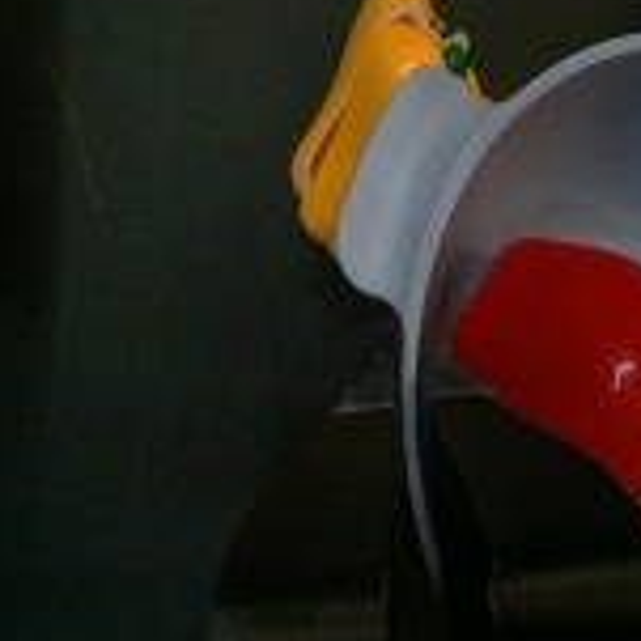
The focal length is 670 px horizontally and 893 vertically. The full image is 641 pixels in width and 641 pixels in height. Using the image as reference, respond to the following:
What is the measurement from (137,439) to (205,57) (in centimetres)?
8.3

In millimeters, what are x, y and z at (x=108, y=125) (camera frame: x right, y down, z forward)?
(-58, -41, 190)

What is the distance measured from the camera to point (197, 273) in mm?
193

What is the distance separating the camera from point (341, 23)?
0.189m

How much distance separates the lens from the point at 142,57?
18.9 cm

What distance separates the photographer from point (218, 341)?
0.637 feet

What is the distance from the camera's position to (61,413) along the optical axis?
195mm

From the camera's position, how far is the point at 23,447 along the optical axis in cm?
19.6

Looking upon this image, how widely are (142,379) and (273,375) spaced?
3.7 centimetres

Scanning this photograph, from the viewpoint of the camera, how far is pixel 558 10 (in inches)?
7.43

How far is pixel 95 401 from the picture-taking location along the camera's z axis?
0.639ft

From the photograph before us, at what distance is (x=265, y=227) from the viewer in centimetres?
19.2

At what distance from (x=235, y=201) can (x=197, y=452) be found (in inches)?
2.15

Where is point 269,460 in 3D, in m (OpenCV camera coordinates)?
(-0.014, 0.030, 0.196)

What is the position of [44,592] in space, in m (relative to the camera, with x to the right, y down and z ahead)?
(-0.077, 0.057, 0.199)
